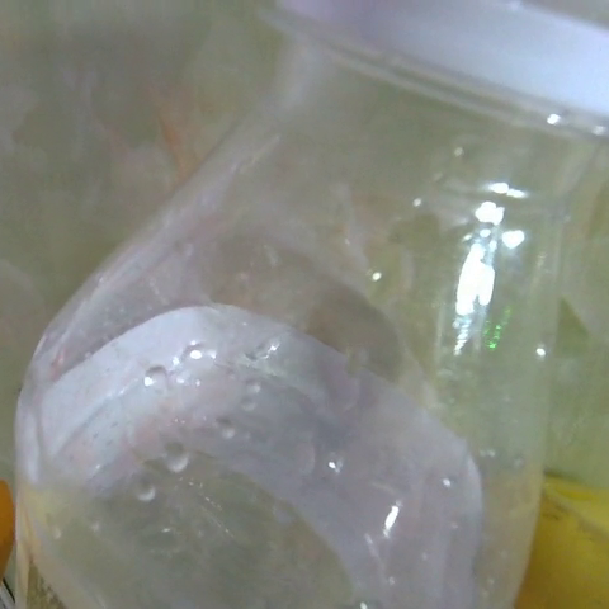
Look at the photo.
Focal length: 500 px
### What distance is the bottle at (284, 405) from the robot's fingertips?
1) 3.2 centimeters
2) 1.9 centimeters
2

